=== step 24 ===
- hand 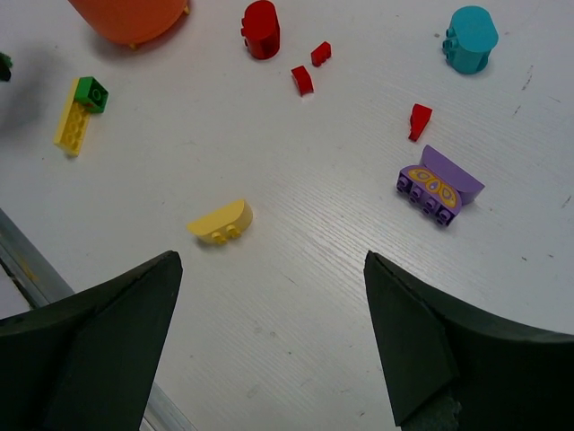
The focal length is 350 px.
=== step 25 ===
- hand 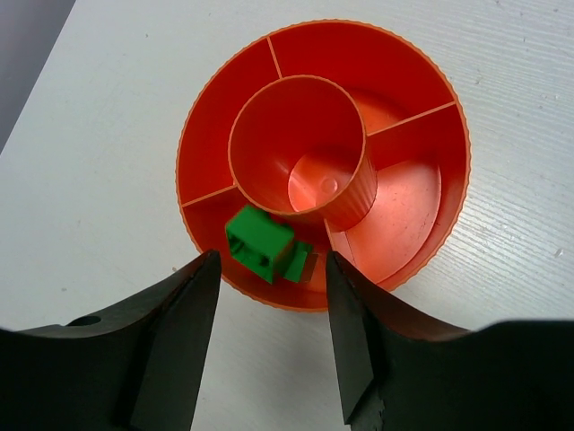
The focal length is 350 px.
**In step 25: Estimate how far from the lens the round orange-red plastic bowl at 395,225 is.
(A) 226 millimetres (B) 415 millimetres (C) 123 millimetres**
(A)

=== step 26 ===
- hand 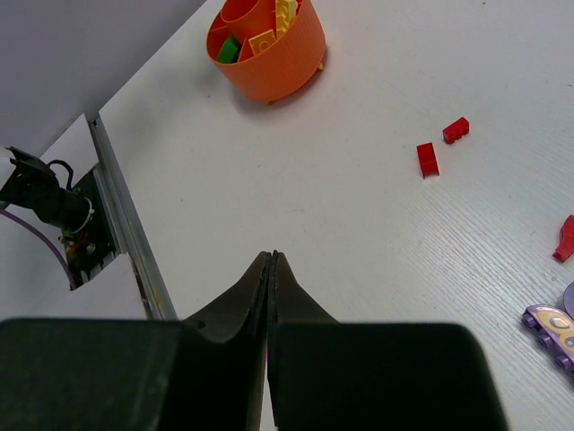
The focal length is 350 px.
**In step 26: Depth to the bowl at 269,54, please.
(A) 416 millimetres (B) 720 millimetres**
(A)

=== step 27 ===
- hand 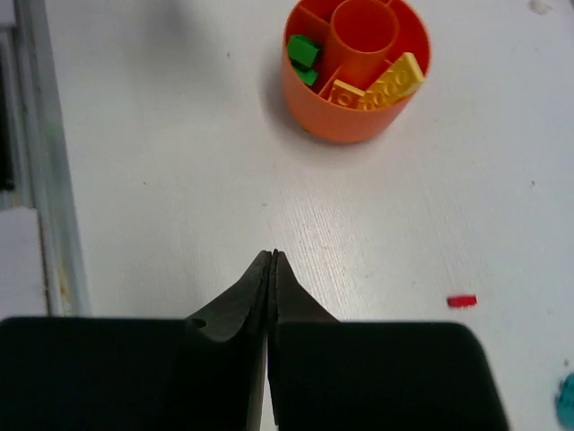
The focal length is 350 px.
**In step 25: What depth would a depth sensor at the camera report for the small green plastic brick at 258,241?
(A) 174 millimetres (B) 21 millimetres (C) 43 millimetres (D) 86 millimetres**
(A)

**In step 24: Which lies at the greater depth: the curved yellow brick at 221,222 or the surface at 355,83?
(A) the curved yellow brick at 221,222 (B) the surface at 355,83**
(B)

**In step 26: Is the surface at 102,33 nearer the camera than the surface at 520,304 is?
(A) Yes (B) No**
(B)

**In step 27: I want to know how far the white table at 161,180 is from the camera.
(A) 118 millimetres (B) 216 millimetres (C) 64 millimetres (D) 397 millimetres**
(D)

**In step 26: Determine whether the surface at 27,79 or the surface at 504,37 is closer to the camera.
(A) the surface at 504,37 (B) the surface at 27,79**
(A)

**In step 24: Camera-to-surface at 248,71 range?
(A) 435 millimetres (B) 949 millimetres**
(A)

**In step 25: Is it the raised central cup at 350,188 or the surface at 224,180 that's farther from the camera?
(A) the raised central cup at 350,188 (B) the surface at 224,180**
(B)

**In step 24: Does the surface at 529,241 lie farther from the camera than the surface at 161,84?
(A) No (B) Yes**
(A)

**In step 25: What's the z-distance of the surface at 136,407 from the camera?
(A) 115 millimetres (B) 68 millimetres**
(B)

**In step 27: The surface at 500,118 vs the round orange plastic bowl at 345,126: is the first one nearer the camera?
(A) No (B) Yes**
(A)

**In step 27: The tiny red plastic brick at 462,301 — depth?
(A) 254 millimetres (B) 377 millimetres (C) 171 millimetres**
(B)

